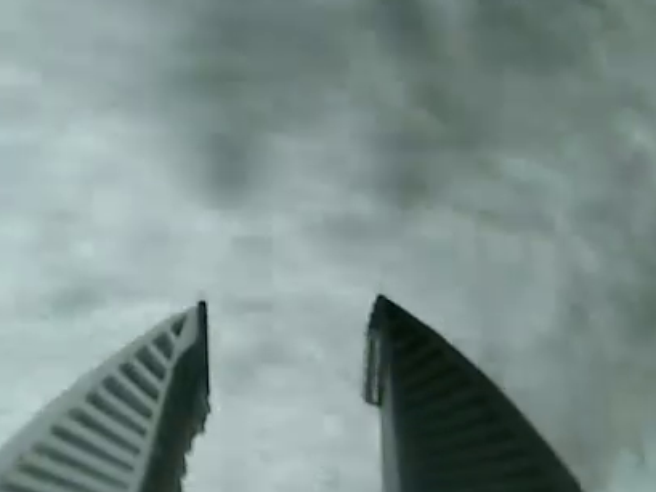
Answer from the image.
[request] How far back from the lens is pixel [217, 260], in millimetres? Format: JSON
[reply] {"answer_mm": 146}
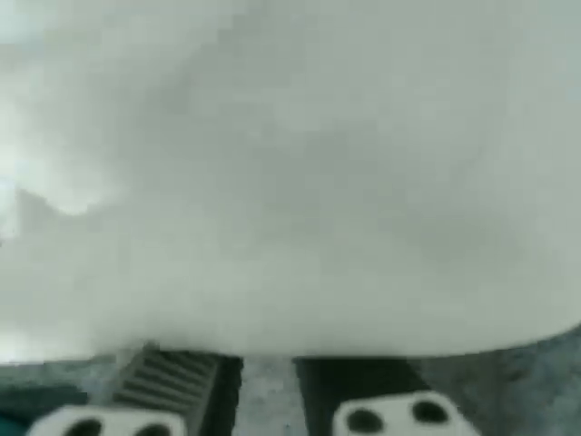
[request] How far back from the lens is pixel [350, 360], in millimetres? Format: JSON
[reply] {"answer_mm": 120}
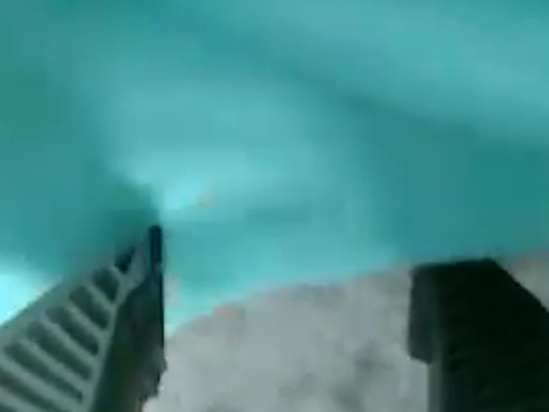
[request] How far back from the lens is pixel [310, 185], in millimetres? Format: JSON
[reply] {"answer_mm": 130}
